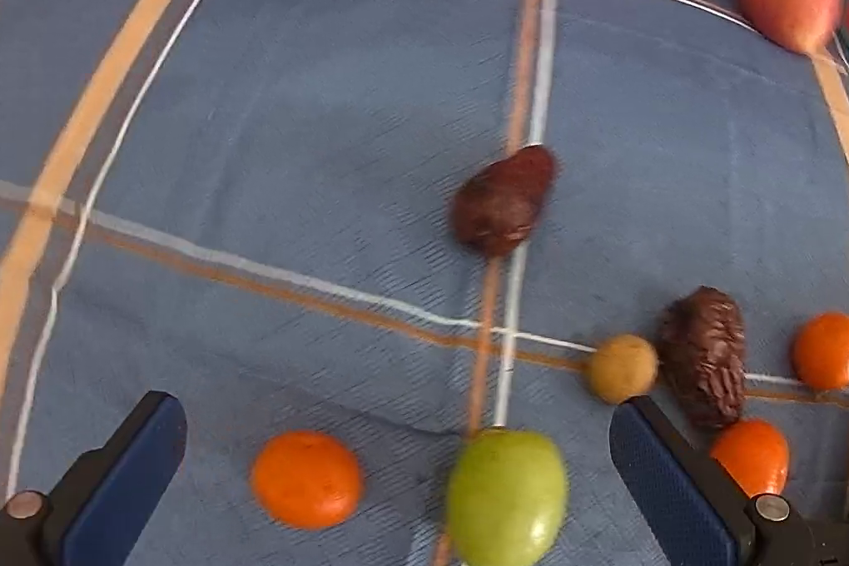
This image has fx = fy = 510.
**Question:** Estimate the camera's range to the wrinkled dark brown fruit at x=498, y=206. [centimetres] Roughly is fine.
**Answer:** Somewhere near 18cm.

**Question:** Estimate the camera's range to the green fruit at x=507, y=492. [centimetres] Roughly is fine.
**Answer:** Somewhere near 14cm.

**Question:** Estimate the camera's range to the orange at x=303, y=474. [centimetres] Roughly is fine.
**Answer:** Somewhere near 15cm.

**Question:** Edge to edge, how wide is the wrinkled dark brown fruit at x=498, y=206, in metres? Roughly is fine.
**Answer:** Maybe 0.03m.

